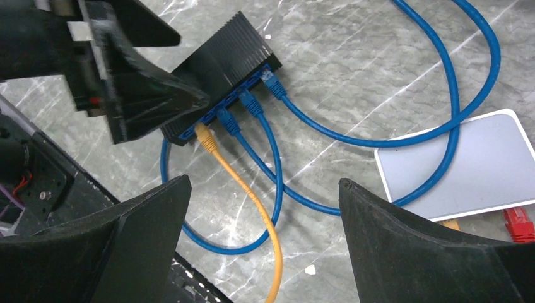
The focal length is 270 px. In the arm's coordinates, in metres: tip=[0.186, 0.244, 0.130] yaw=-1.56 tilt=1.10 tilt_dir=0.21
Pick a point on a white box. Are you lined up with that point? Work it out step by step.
White box: pixel (457, 160)
Where the gripper would land, going straight down: (311, 192)
Offset right in the picture ≈ 0.117 m
Offset up in the picture ≈ 0.022 m
Picture right, in the arm's axes = (cos(yaw), sin(yaw)) = (cos(-1.56), sin(-1.56)) = (0.011, -1.000)
Picture up, in the arm's axes = (-sin(yaw), cos(yaw)) = (1.000, 0.011)
Move = offset right · picture right + offset up · picture up = 0.117 · (0.011, -1.000) + 0.022 · (1.000, 0.011) = (0.023, -0.117) m
New position = tip + move = (0.186, 0.244) + (0.023, -0.117) = (0.209, 0.127) m
Length of the move = √(0.023² + (-0.117)²) = 0.119 m
Lined up (within 0.02 m)? 0.119 ≥ 0.02, so no
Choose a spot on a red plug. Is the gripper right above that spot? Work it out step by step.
Red plug: pixel (520, 221)
Where the gripper would land, going straight down: (311, 192)
Offset right in the picture ≈ 0.153 m
Offset up in the picture ≈ -0.023 m
Picture right, in the arm's axes = (cos(yaw), sin(yaw)) = (cos(-1.56), sin(-1.56)) = (0.011, -1.000)
Picture up, in the arm's axes = (-sin(yaw), cos(yaw)) = (1.000, 0.011)
Move = offset right · picture right + offset up · picture up = 0.153 · (0.011, -1.000) + (-0.023) · (1.000, 0.011) = (-0.021, -0.153) m
New position = tip + move = (0.186, 0.244) + (-0.021, -0.153) = (0.165, 0.091) m
Length of the move = √((-0.021)² + (-0.153)²) = 0.154 m
Lined up (within 0.02 m)? 0.154 ≥ 0.02, so no
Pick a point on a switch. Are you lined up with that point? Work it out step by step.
Switch: pixel (221, 63)
Where the gripper would land, going straight down: (311, 192)
Offset right in the picture ≈ -0.079 m
Offset up in the picture ≈ 0.127 m
Picture right, in the arm's axes = (cos(yaw), sin(yaw)) = (cos(-1.56), sin(-1.56)) = (0.011, -1.000)
Picture up, in the arm's axes = (-sin(yaw), cos(yaw)) = (1.000, 0.011)
Move = offset right · picture right + offset up · picture up = -0.079 · (0.011, -1.000) + 0.127 · (1.000, 0.011) = (0.126, 0.080) m
New position = tip + move = (0.186, 0.244) + (0.126, 0.080) = (0.312, 0.324) m
Length of the move = √(0.126² + 0.080²) = 0.149 m
Lined up (within 0.02 m)? 0.149 ≥ 0.02, so no
